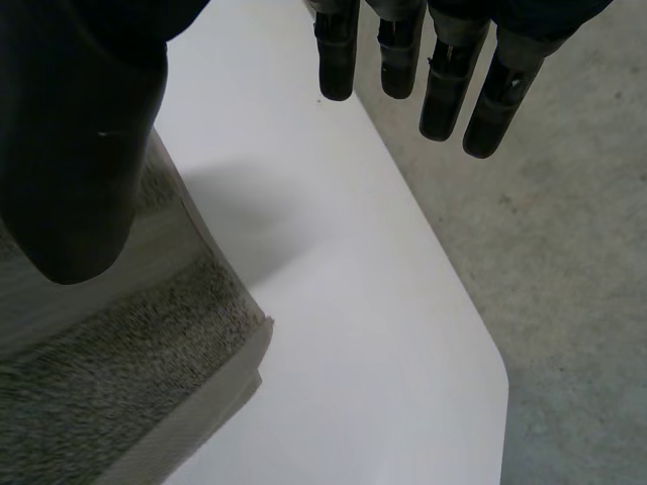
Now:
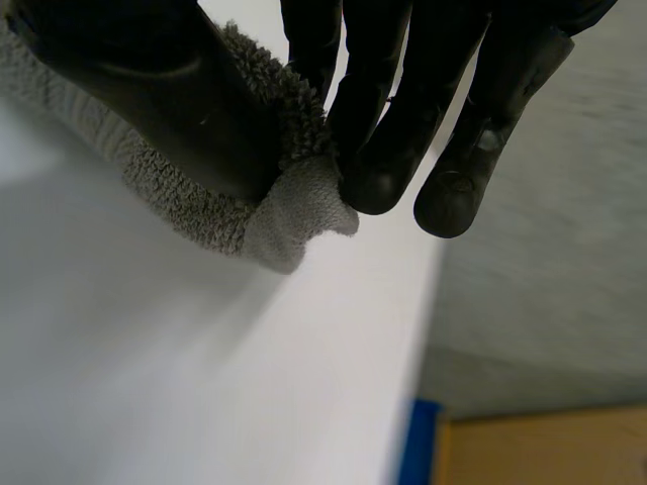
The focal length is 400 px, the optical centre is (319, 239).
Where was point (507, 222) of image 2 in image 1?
[575, 423]
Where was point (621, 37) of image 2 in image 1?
out of view
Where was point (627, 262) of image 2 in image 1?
out of view
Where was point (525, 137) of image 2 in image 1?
[597, 338]
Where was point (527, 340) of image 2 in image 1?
out of view
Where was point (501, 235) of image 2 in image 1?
[568, 435]
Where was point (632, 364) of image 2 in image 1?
out of view
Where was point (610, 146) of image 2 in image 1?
out of view
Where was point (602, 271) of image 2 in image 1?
out of view
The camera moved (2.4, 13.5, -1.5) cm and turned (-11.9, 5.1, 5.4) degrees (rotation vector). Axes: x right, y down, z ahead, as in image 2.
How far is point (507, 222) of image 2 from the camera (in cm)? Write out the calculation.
Same point in image 1: (575, 423)
Lens distortion: small
Without the rotation = (575, 423) rotated by (11.9, -5.1, -5.4) degrees = (524, 304)
Parallax in y = 304 - 222 = 82 px
Pixels from centre = 304 - 239 = 65 px
Depth = (focal length * move down - pixels from centre * move ahead) / parallax = (400 * 13.5 - 65 * (-1.5)) / 82 = (5400 - (-97.5)) / 82 = 5497.5 / 82 = 67.0 cm
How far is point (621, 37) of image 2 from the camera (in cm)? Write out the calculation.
Same point in image 1: out of view, so can't triangulate
Depth ≈ 49.0 cm
